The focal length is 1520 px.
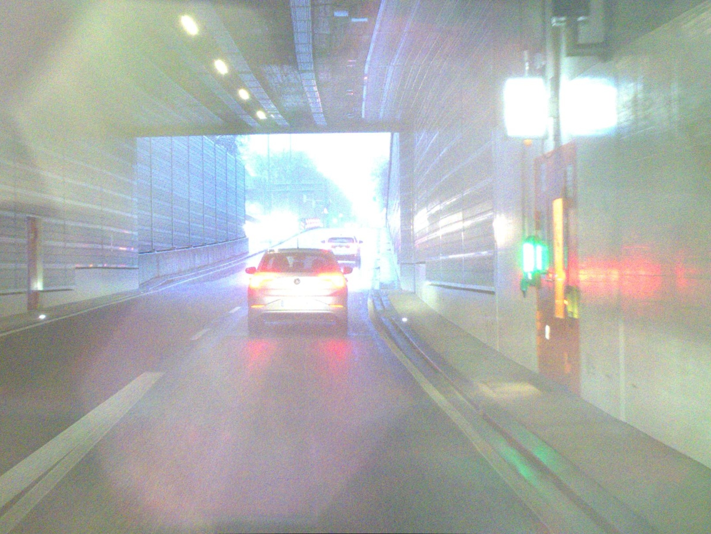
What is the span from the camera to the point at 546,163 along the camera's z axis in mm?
17135

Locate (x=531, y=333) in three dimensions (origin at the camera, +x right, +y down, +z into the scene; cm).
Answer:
(212, 80, 1833)

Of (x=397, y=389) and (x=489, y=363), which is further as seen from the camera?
(x=489, y=363)

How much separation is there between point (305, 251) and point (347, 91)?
492 inches

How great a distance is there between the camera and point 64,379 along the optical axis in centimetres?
1631

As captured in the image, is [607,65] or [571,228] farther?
[571,228]

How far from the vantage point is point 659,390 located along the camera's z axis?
38.1 feet

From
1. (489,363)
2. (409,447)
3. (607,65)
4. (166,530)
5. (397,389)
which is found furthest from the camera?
(489,363)

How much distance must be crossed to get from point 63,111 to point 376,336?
1288 cm

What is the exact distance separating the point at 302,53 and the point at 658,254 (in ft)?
59.4

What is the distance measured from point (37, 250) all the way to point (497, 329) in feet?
40.5

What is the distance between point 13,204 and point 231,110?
13548 millimetres

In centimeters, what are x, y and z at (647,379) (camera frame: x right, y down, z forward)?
(229, 88, 1197)

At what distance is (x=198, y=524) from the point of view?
823cm

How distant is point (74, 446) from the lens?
11.2 meters

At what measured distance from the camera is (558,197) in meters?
16.2

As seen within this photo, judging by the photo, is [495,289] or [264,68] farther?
[264,68]

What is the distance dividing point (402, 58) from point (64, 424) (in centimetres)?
1789

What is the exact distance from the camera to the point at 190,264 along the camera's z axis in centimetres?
5642

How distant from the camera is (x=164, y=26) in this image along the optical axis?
78.6 ft

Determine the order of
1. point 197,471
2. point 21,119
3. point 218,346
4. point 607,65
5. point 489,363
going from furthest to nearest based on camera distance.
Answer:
1. point 21,119
2. point 218,346
3. point 489,363
4. point 607,65
5. point 197,471

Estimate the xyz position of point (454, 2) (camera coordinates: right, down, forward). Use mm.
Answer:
(1473, -3897, 22580)

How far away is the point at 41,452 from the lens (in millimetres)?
11037
